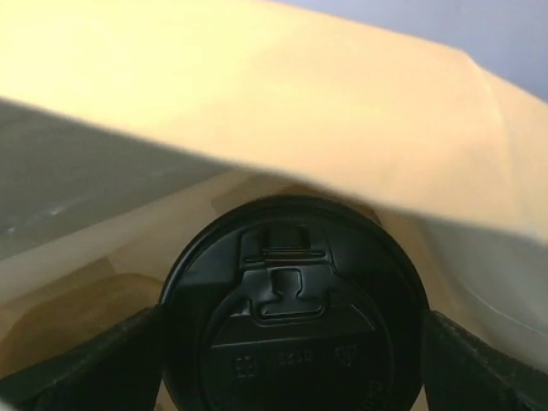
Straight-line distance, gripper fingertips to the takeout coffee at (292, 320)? It measures 0.8 centimetres.
